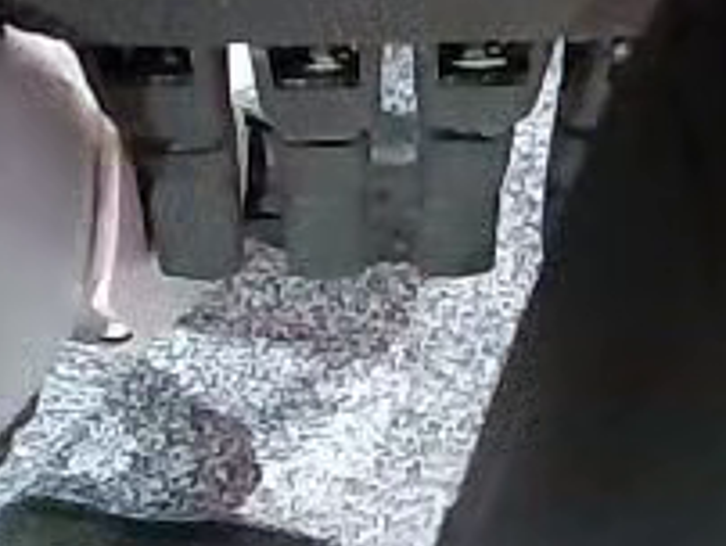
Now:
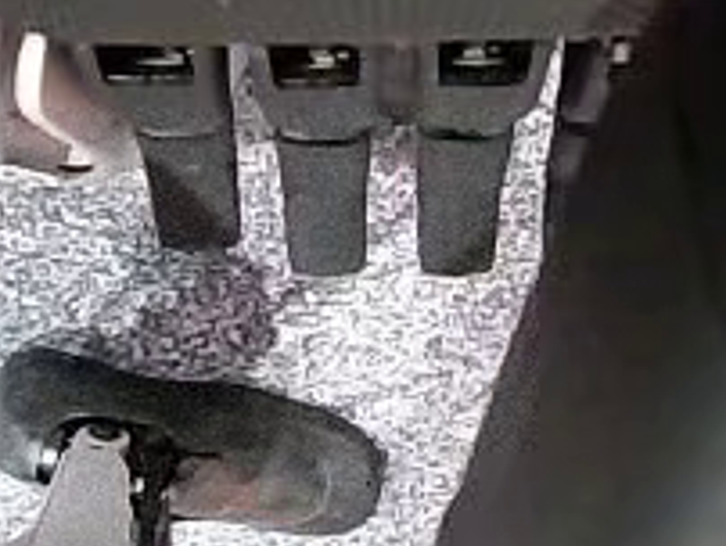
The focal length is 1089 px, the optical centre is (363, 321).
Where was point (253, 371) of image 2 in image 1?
[240, 508]
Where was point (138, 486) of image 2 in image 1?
out of view
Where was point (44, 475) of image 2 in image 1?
out of view
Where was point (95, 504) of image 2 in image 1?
out of view
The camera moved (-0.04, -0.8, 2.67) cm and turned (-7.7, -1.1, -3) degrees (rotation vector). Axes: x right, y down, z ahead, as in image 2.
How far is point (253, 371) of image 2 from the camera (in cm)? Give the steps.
Same point in image 1: (240, 508)
Lens distortion: small
With the camera's turn undone = (240, 508) rotated by (7.7, 1.1, 3) degrees = (257, 354)
Shift in y = 354 - 371 = -17 px
Pixels from centre = 354 - 321 = 33 px
Depth = (focal length · move down - pixels from centre · move ahead) / shift = (1089 · (-0.8) - 33 · 2.67) / (-17) = (-871.2 - 88.11) / (-17) = -959.31 / (-17) = 56.4 cm
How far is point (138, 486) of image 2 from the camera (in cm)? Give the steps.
Same point in image 1: out of view, so can't triangulate
Depth by eye ≈ 49.9 cm
